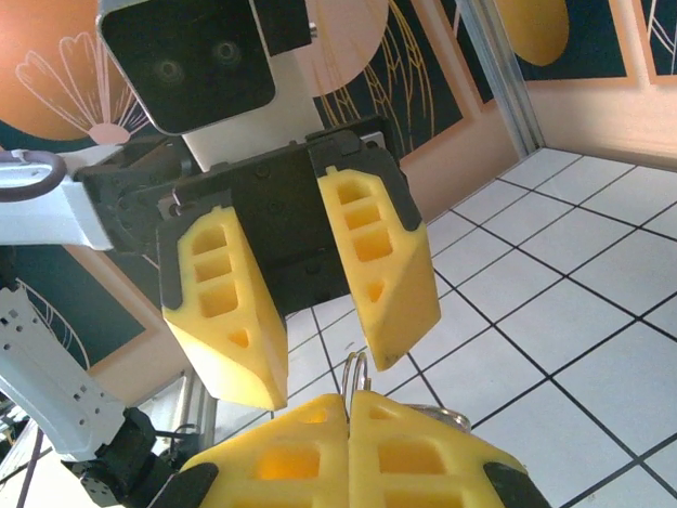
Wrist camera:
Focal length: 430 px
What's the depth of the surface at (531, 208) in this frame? around 63.3 centimetres
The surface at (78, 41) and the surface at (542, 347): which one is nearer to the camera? the surface at (542, 347)
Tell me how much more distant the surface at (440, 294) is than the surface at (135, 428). around 8.8 centimetres
